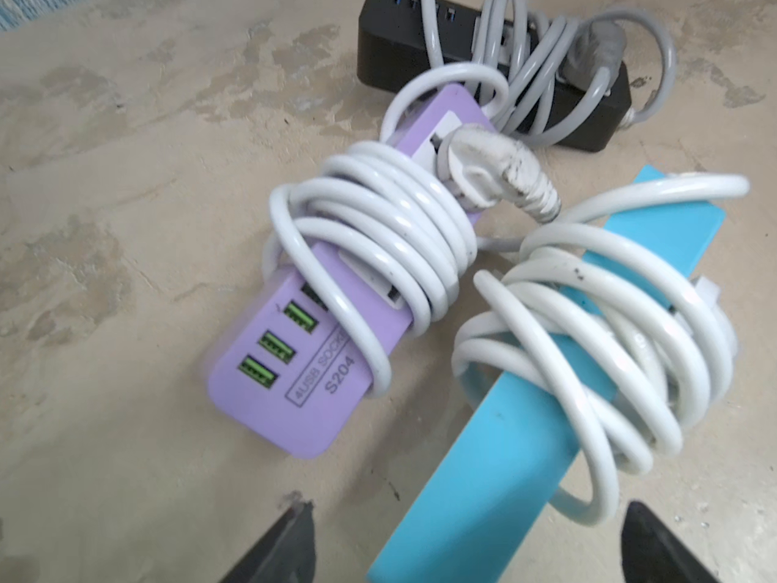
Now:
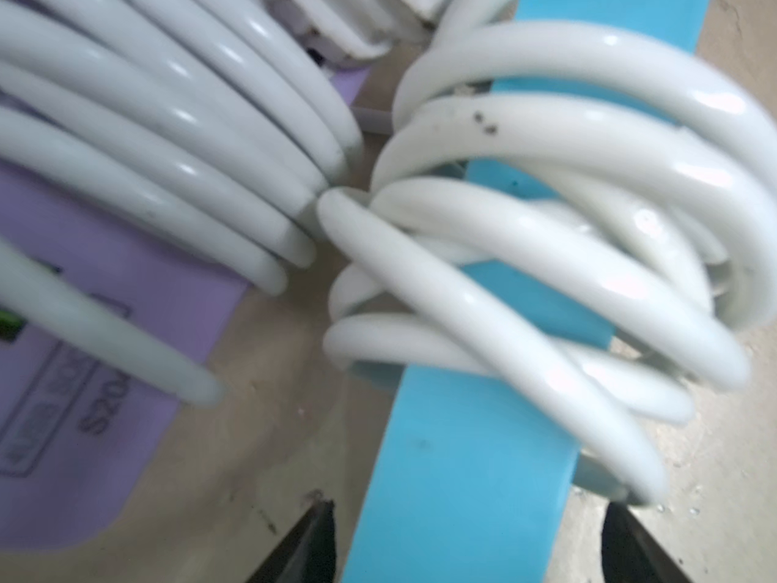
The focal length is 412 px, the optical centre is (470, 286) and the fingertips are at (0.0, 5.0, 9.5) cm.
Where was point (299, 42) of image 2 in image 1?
[456, 200]
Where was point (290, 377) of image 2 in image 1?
[412, 397]
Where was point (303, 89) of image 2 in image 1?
[457, 222]
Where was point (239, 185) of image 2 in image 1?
[428, 266]
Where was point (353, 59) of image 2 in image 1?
[477, 207]
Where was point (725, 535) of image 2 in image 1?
[731, 546]
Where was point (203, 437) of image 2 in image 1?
[359, 428]
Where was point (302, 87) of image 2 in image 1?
[457, 221]
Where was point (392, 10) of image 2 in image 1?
[503, 186]
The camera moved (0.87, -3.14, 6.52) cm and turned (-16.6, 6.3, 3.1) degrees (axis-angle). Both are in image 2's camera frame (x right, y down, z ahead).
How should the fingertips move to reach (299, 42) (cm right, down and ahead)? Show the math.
In image 1: (456, 200)
Lens distortion: small
With the camera's turn undone = (456, 200) rotated by (16.6, -6.3, -3.1) degrees = (397, 64)
Disparity in x = 397 - 299 = 98 px
Pixels from centre = 397 - 470 = -73 px
Depth = (focal length · move right - pixels from centre · move ahead) / disparity = (412 · 0.87 - (-73) · 6.52) / 98 = (358.44 - (-475.96)) / 98 = 834.4 / 98 = 8.5 cm
Right of the camera ≈ -3.5 cm
Down from the camera ≈ -4.7 cm
Offset = (right, down, depth) - fingertips = (-3.5, -4.7, 8.5) - (0.0, 5.0, 9.5) = (-3.5, -9.7, -1.0) cm
Between the fingers? no
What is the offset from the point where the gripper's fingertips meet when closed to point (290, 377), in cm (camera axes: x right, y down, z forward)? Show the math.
In image 1: (412, 397)
Lens distortion: small
With the camera's turn undone = (412, 397) rotated by (16.6, -6.3, -3.1) degrees = (370, 280)
Disparity in y = 280 - 377 = -97 px
Pixels from centre = 280 - 286 = -6 px
Depth = (focal length · move down - pixels from centre · move ahead) / disparity = (412 · (-3.14) - (-6) · 6.52) / (-97) = (-1293.68 - (-39.12)) / (-97) = -1254.56 / (-97) = 12.9 cm
Right of the camera ≈ -5.6 cm
Down from the camera ≈ 2.7 cm
Offset = (right, down, depth) - fingertips = (-5.6, 2.7, 12.9) - (0.0, 5.0, 9.5) = (-5.6, -2.3, 3.4) cm
Between the fingers? no
